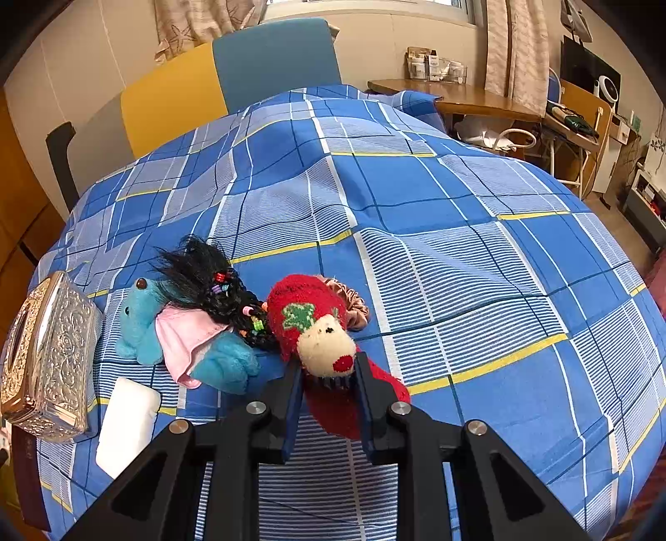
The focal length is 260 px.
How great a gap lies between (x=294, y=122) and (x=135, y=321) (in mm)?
403

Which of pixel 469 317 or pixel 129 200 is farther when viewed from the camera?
pixel 129 200

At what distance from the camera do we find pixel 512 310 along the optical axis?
174 mm

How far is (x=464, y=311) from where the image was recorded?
0.186 metres

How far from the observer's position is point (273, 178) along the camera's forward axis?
0.370 meters

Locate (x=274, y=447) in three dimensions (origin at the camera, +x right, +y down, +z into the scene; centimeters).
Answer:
(-1.6, 4.7, 6.5)

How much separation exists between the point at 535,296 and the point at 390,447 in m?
0.215

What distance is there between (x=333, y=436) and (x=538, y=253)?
10.94 inches

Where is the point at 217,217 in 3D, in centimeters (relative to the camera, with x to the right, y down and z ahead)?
(-15.2, -10.3, 32.4)

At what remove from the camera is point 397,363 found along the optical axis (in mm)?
176

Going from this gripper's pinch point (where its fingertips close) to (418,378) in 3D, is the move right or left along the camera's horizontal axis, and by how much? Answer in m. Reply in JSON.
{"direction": "right", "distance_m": 0.064}

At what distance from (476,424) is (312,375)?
0.071 m

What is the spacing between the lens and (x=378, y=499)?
0.388ft

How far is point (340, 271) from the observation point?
0.776 feet

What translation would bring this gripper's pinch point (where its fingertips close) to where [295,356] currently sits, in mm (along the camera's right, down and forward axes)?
(-15, -7, -18)

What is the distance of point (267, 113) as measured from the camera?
17.43 inches

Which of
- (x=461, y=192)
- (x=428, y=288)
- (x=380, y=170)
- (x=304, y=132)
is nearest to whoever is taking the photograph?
(x=428, y=288)

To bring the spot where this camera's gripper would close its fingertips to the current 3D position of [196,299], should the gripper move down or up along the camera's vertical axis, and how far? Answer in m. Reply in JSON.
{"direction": "up", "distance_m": 0.029}

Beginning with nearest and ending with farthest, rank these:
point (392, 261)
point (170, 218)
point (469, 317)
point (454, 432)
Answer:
point (454, 432)
point (469, 317)
point (392, 261)
point (170, 218)

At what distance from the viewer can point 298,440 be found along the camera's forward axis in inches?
5.97

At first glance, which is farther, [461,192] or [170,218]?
[170,218]

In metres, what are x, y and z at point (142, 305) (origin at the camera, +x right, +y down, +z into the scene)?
(-0.153, 0.012, 0.172)

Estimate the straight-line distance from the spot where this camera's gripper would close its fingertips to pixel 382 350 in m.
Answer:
0.069

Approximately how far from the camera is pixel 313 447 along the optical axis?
147mm

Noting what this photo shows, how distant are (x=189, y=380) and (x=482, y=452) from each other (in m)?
0.203

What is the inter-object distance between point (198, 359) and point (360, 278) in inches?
6.03

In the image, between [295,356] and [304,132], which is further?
[304,132]
